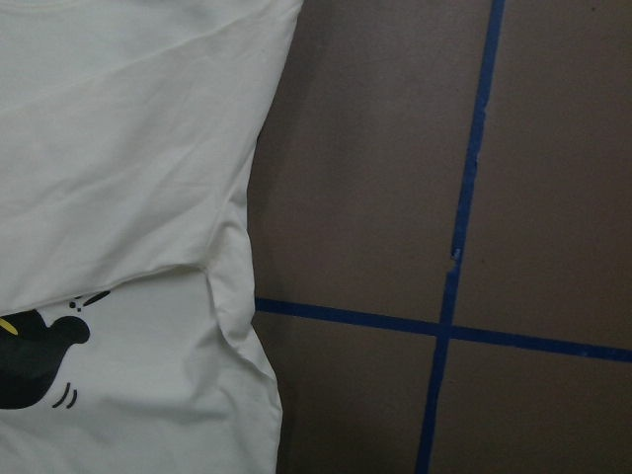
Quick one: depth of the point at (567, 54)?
roughly 0.351 meters
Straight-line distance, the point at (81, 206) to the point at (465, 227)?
roughly 0.286 meters
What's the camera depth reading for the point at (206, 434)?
roughly 0.339 meters
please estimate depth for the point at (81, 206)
roughly 0.333 meters
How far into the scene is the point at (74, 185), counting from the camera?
roughly 0.333 meters
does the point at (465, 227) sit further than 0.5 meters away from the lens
no
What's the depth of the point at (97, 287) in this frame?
roughly 0.332 meters
